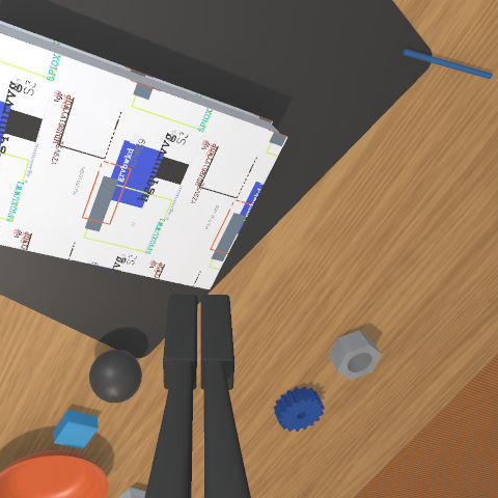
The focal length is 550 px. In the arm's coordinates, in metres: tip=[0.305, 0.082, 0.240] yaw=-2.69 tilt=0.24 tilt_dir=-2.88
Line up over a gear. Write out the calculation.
Gear: pixel (299, 409)
Spot straight below the gripper: (123, 98)
Offset right in the image ~ 0.151 m
Offset up in the image ~ -0.322 m
Image right, in the arm's axes = (cos(yaw), sin(yaw)) = (cos(-2.69), sin(-2.69)) = (-0.900, -0.436)
Image up, in the arm's axes = (-sin(yaw), cos(yaw)) = (0.436, -0.900)
Move = offset right * image right + offset up * image up = 0.151 * (-0.900, -0.436) + (-0.322) * (0.436, -0.900) = (-0.276, 0.224) m
New position = tip + move = (0.305, 0.082) + (-0.276, 0.224) = (0.029, 0.306) m
Distance to move = sqrt((-0.276)**2 + 0.224**2) = 0.355 m
Lined up already (within 0.02 m)? 0.355 >= 0.02, so no
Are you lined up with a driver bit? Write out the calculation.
Driver bit: pixel (447, 63)
Spot straight below the gripper: (123, 98)
Offset right in the image ~ 0.227 m
Offset up in the image ~ 0.001 m
Image right, in the arm's axes = (cos(yaw), sin(yaw)) = (cos(-2.69), sin(-2.69)) = (-0.900, -0.436)
Image up, in the arm's axes = (-sin(yaw), cos(yaw)) = (0.436, -0.900)
Move = offset right * image right + offset up * image up = 0.227 * (-0.900, -0.436) + 0.001 * (0.436, -0.900) = (-0.204, -0.100) m
New position = tip + move = (0.305, 0.082) + (-0.204, -0.100) = (0.101, -0.018) m
Distance to move = sqrt((-0.204)**2 + (-0.100)**2) = 0.227 m
Lined up (within 0.02 m)? 0.227 >= 0.02, so no
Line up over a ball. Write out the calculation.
Ball: pixel (115, 376)
Spot straight below the gripper: (123, 98)
Offset right in the image ~ -0.022 m
Offset up in the image ~ -0.215 m
Image right, in the arm's axes = (cos(yaw), sin(yaw)) = (cos(-2.69), sin(-2.69)) = (-0.900, -0.436)
Image up, in the arm's axes = (-sin(yaw), cos(yaw)) = (0.436, -0.900)
Move = offset right * image right + offset up * image up = -0.022 * (-0.900, -0.436) + (-0.215) * (0.436, -0.900) = (-0.074, 0.203) m
New position = tip + move = (0.305, 0.082) + (-0.074, 0.203) = (0.231, 0.285) m
Distance to move = sqrt((-0.074)**2 + 0.203**2) = 0.216 m
Lined up already (within 0.02 m)? 0.216 >= 0.02, so no
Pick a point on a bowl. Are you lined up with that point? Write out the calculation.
Bowl: pixel (50, 477)
Spot straight below the gripper: (123, 98)
Offset right in the image ~ -0.093 m
Offset up in the image ~ -0.371 m
Image right, in the arm's axes = (cos(yaw), sin(yaw)) = (cos(-2.69), sin(-2.69)) = (-0.900, -0.436)
Image up, in the arm's axes = (-sin(yaw), cos(yaw)) = (0.436, -0.900)
Move = offset right * image right + offset up * image up = -0.093 * (-0.900, -0.436) + (-0.371) * (0.436, -0.900) = (-0.078, 0.374) m
New position = tip + move = (0.305, 0.082) + (-0.078, 0.374) = (0.227, 0.456) m
Distance to move = sqrt((-0.078)**2 + 0.374**2) = 0.382 m
Lined up (within 0.02 m)? 0.382 >= 0.02, so no
